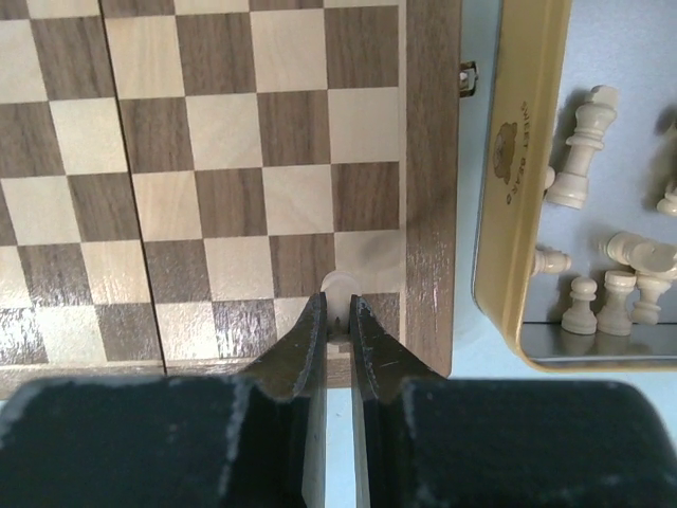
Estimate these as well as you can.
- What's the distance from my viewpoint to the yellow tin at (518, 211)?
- 16.5 centimeters
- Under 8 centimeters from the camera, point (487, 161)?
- nope
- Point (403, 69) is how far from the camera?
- 16.9 centimeters
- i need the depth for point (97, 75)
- 16.7 centimeters
